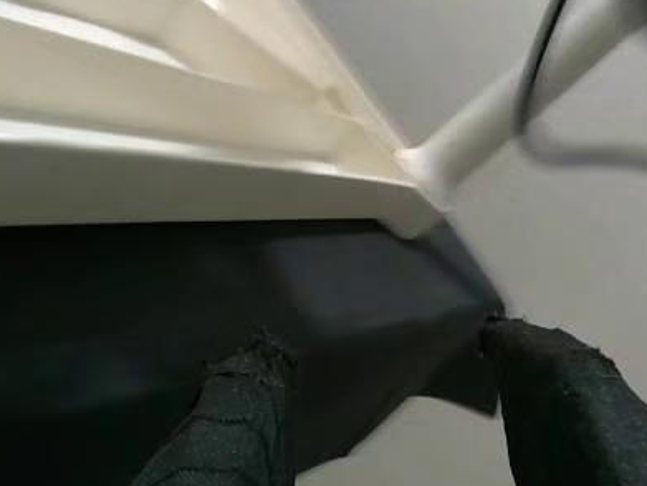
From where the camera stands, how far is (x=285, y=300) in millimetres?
235

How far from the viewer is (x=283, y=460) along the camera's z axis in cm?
8.3

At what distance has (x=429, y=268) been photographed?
0.357 m

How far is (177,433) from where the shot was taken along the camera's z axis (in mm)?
76

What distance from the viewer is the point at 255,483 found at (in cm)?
6.9

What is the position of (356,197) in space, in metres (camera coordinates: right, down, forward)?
(0.015, -0.020, 0.298)

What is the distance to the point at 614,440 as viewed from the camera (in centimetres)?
6.5

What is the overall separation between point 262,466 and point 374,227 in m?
0.277

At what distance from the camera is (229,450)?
0.071 m

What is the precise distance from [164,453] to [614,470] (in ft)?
0.153

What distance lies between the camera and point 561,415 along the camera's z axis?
72mm

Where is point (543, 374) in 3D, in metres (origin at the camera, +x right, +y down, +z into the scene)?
(0.027, 0.016, 0.080)

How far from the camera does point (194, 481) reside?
6.6cm

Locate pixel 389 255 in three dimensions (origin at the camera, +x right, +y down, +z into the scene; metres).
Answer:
(0.033, 0.006, 0.333)
